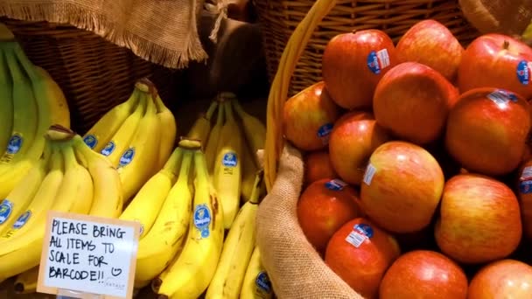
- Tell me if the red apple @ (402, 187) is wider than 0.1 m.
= Nope.
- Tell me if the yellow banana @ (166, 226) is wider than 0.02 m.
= Yep.
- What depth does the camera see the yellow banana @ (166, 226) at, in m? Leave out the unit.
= 0.93
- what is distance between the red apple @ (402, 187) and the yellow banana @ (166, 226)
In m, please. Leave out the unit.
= 0.28
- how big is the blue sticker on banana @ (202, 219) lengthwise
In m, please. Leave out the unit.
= 0.04
